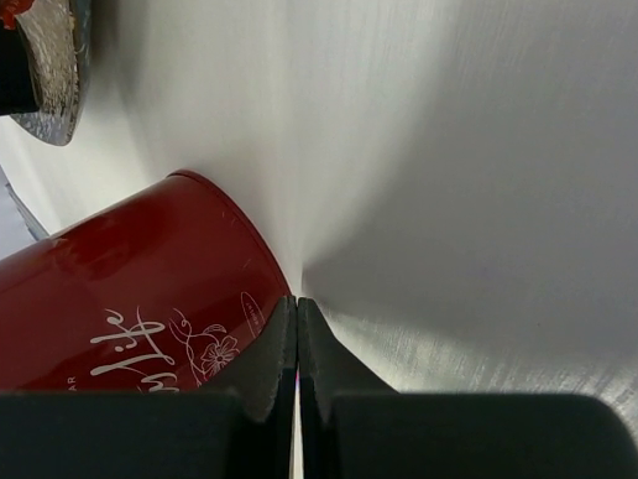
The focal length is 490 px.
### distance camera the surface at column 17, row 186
about 56.5 cm

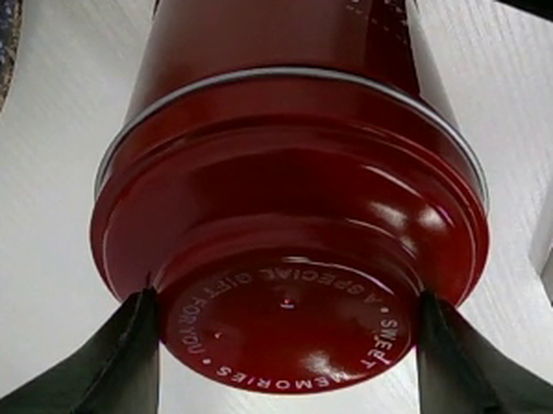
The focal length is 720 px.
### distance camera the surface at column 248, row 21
about 15.6 cm

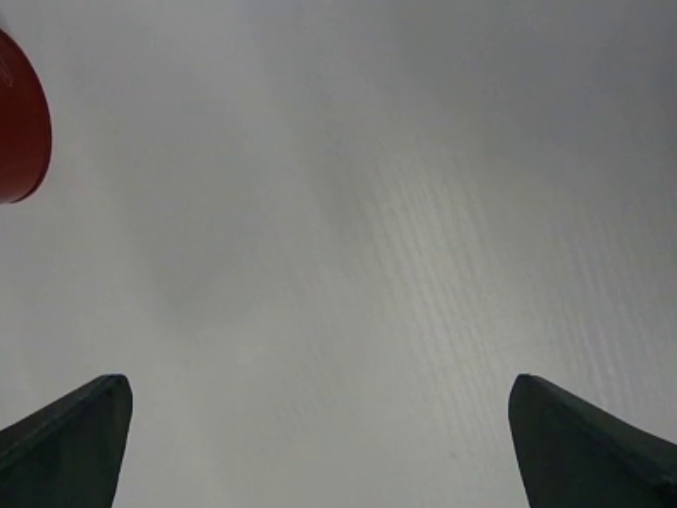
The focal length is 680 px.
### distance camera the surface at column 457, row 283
about 23.9 cm

